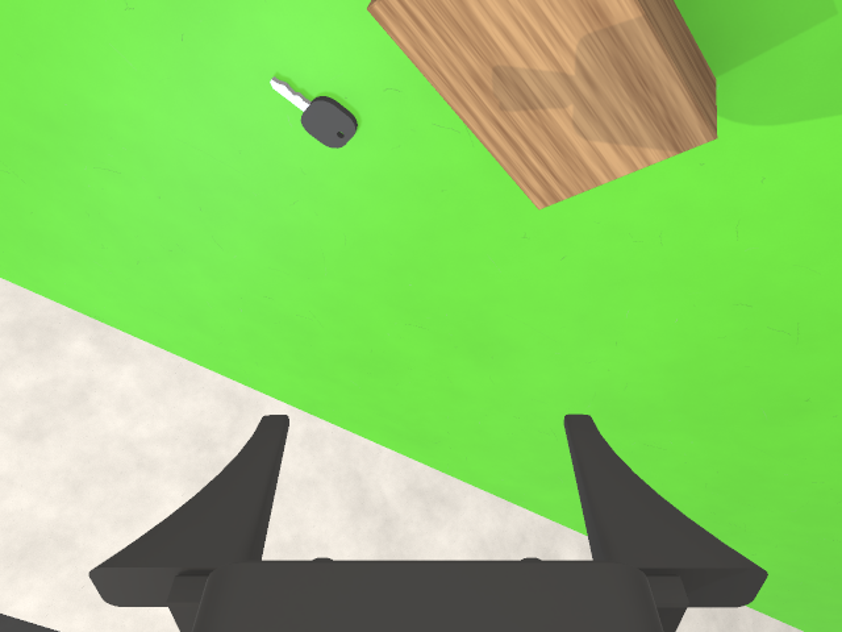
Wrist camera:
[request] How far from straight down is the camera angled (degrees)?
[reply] Around 57 deg
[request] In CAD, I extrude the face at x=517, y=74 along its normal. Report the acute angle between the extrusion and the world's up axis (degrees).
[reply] Around 0 deg
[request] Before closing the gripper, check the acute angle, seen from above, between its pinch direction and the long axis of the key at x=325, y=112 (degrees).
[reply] Around 39 deg
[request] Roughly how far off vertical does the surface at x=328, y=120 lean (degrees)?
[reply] Around 90 deg
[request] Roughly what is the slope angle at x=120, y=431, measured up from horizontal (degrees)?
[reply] Around 90 deg
